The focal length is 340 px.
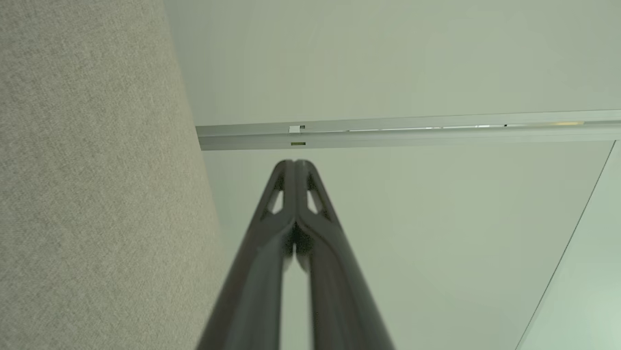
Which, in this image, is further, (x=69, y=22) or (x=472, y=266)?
(x=472, y=266)

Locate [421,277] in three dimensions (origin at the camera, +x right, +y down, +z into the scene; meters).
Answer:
(0.309, 0.284, 0.983)

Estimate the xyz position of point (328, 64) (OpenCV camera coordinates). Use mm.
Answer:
(36, -222, 662)

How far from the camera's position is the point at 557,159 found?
2.493 ft

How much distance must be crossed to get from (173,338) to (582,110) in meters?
0.823

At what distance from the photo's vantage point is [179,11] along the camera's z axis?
0.595m

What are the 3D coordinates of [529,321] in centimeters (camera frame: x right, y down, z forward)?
(67.0, 44.9, 109.3)

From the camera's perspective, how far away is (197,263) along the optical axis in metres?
0.406

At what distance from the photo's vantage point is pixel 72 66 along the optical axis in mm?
183

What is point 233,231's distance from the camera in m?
0.929

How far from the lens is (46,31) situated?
0.162m

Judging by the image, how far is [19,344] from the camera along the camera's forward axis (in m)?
0.152

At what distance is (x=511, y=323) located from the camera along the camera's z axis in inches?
43.23

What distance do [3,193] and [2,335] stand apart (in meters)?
0.067

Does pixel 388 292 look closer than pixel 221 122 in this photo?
No

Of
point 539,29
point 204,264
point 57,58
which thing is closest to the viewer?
point 57,58

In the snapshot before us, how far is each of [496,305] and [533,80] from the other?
700 mm

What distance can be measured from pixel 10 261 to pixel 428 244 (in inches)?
35.41

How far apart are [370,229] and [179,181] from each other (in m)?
0.630

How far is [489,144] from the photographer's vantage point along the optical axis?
74.1 centimetres

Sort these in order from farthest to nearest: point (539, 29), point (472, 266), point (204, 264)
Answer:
point (472, 266) > point (539, 29) > point (204, 264)

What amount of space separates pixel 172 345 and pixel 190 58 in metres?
0.532

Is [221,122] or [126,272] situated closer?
[126,272]
